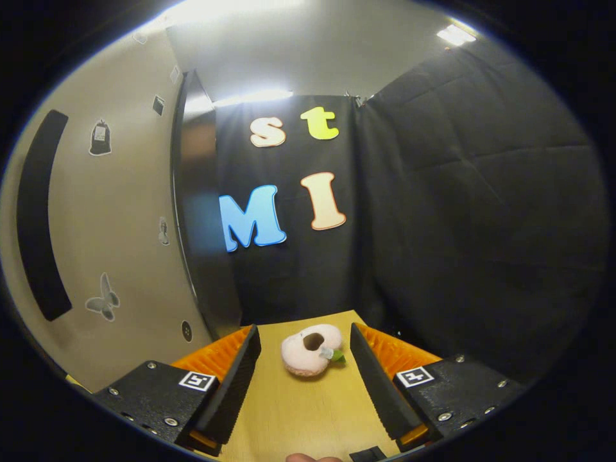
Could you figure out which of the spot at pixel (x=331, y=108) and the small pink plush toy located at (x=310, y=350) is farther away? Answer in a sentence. Between the spot at pixel (x=331, y=108) and the small pink plush toy located at (x=310, y=350), the more distant from the lens is the spot at pixel (x=331, y=108).
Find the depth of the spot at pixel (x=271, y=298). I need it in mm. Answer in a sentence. Along the camera's viewing axis, the spot at pixel (x=271, y=298) is 808 millimetres out.
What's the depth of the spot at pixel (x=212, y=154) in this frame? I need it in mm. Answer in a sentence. The estimated depth of the spot at pixel (x=212, y=154) from the camera is 552 millimetres.
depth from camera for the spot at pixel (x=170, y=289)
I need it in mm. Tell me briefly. The spot at pixel (x=170, y=289) sits 251 millimetres from the camera.
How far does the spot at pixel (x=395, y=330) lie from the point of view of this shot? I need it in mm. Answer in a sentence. The spot at pixel (x=395, y=330) is at a depth of 802 millimetres.
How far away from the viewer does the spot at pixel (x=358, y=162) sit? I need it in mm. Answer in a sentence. Along the camera's viewing axis, the spot at pixel (x=358, y=162) is 930 millimetres out.
